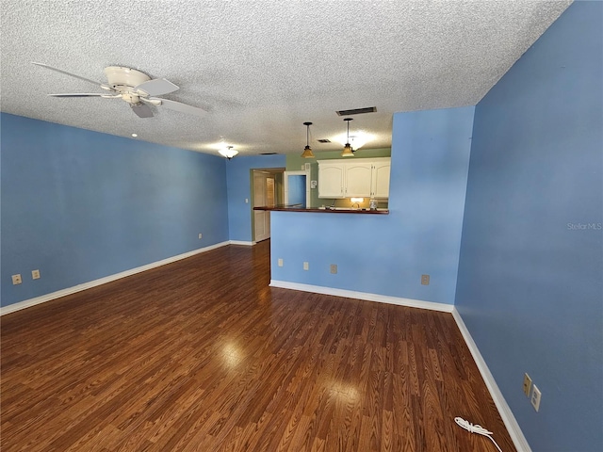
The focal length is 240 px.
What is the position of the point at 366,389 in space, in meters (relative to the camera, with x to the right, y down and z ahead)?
(0.49, 1.22, 1.82)

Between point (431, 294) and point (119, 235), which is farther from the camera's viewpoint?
point (119, 235)

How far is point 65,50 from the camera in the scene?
162 centimetres

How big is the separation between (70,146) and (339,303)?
4.42 metres

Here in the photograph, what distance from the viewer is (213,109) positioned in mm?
2832

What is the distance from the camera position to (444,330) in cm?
261

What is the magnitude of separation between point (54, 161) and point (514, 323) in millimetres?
5300

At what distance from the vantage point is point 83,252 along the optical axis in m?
3.69

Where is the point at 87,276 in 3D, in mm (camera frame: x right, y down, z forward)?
(-3307, 778, 3750)

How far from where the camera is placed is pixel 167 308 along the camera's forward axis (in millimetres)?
3109

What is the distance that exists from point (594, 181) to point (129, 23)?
7.84ft

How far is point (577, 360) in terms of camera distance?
1.03 metres

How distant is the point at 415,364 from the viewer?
2.07 meters

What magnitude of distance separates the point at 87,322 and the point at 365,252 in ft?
11.2

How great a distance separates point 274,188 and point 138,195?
4124 millimetres

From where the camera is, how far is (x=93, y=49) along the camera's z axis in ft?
5.27

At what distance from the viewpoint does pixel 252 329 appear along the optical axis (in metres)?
2.63

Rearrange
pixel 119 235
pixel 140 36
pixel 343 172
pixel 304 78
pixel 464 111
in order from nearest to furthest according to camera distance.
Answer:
pixel 140 36, pixel 304 78, pixel 464 111, pixel 119 235, pixel 343 172

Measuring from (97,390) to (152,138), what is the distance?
3.89 metres

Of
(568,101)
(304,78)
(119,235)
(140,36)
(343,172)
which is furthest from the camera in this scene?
(343,172)

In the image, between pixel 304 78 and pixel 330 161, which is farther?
pixel 330 161

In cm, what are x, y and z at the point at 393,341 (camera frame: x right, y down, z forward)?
(91, 114, 241)

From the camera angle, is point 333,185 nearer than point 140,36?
No
